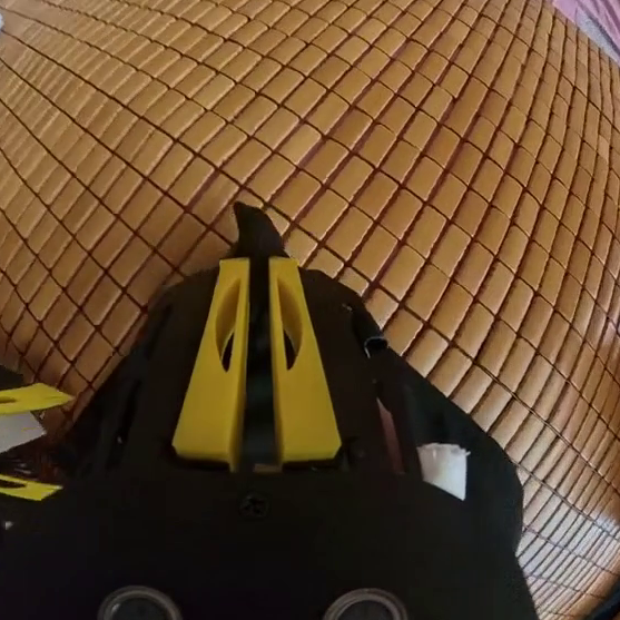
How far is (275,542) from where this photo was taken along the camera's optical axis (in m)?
0.045

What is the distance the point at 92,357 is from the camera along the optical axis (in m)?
0.215

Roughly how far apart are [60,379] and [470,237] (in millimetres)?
365

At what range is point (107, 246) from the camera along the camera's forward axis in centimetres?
21.8

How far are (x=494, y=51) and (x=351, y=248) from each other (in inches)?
11.85

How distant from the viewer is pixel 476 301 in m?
0.235

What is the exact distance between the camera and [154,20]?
22.3cm

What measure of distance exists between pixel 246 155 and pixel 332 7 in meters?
0.214

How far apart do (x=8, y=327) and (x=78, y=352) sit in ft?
0.312

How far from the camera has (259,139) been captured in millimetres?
228

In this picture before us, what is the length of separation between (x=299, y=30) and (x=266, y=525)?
364mm

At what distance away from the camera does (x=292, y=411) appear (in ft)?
0.229

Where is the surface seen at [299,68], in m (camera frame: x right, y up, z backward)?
(-0.002, 0.218, -0.232)

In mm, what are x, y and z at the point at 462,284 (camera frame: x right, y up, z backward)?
(121, 17, -235)

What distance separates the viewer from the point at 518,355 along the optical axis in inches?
9.19

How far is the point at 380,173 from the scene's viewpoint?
0.235 m

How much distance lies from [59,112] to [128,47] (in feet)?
0.350

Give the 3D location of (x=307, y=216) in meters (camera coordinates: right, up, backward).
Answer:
(-0.001, 0.070, -0.229)
